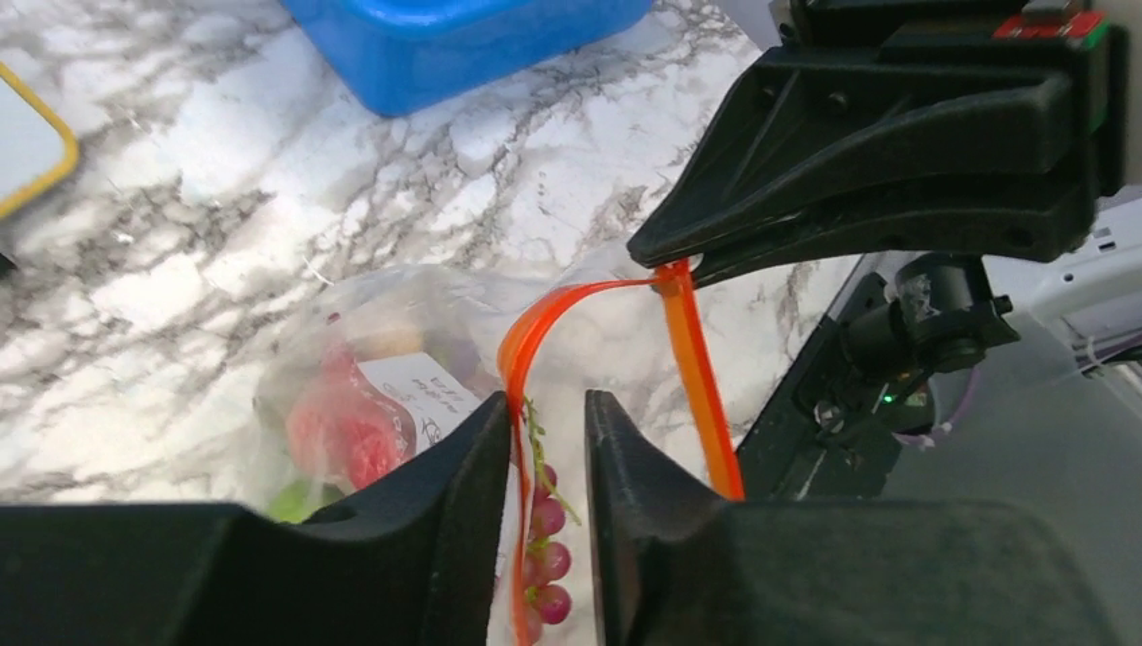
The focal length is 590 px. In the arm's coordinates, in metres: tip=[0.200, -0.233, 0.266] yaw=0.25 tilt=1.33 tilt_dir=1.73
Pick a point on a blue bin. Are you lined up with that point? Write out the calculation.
Blue bin: pixel (387, 32)
Spot straight below the gripper: (422, 520)
Error right in the image ≈ -0.064 m
Error up in the image ≈ 0.259 m
Image right, in the arm's axes = (cos(yaw), sin(yaw)) = (cos(0.25), sin(0.25)) = (0.969, 0.247)
Image up, in the arm's axes = (-sin(yaw), cos(yaw)) = (-0.247, 0.969)
Move = error right · image right + error up · image up = -0.064 · (0.969, 0.247) + 0.259 · (-0.247, 0.969) = (-0.126, 0.235) m
Goal = tip + move = (0.200, -0.233) + (-0.126, 0.235) = (0.074, 0.002) m
Length of the move = √((-0.126)² + 0.235²) = 0.267 m
Lined up (within 0.02 m)? 0.267 ≥ 0.02, so no
